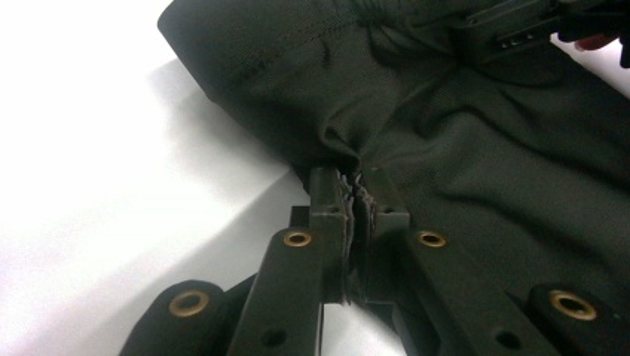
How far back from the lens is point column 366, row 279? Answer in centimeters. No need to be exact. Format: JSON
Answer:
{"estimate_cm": 8}
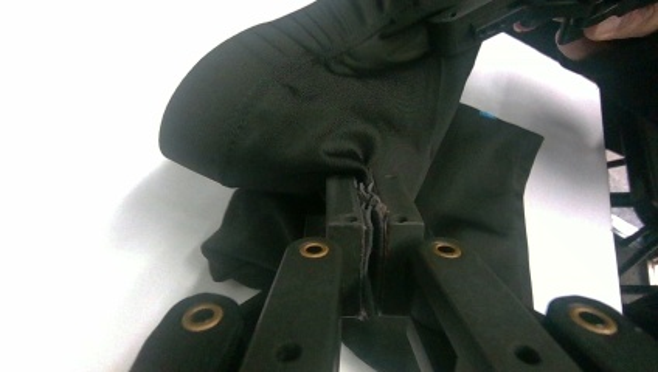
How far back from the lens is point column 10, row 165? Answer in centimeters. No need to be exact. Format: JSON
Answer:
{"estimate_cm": 15}
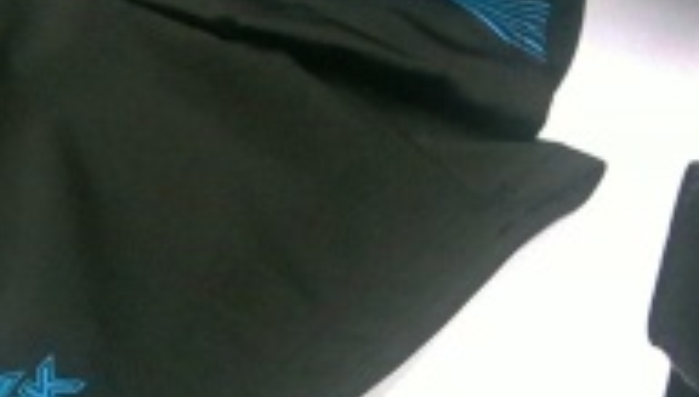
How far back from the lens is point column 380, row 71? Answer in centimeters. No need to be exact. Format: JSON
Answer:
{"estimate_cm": 28}
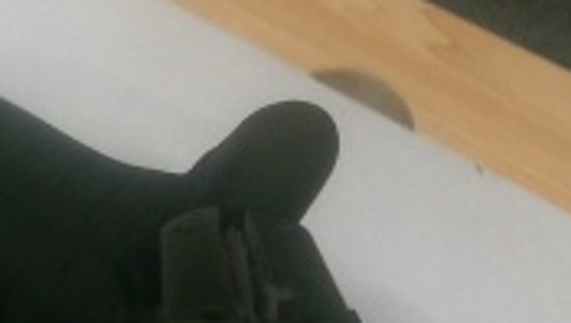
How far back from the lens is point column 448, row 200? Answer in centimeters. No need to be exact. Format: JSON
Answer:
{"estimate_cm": 25}
